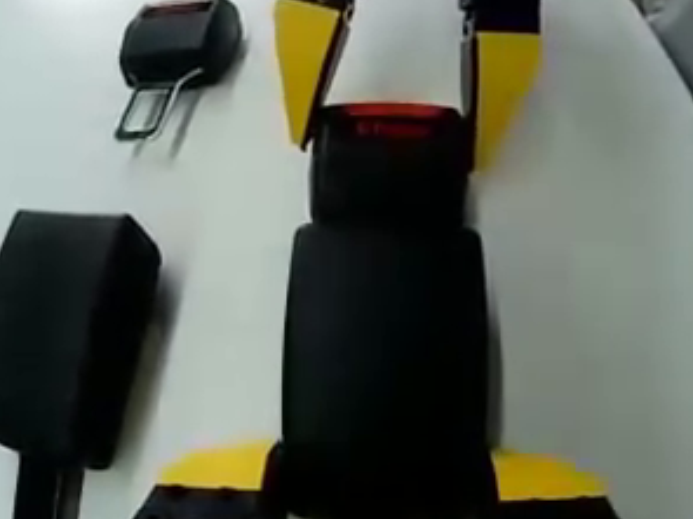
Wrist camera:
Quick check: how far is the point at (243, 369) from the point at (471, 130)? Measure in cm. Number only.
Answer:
10.6
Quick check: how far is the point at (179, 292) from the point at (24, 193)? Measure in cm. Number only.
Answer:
9.1
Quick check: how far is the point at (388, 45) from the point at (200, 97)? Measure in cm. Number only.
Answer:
8.9
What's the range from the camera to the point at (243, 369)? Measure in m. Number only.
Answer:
0.141
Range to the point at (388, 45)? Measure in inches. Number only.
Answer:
8.5
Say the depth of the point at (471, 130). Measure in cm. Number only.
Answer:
16.0
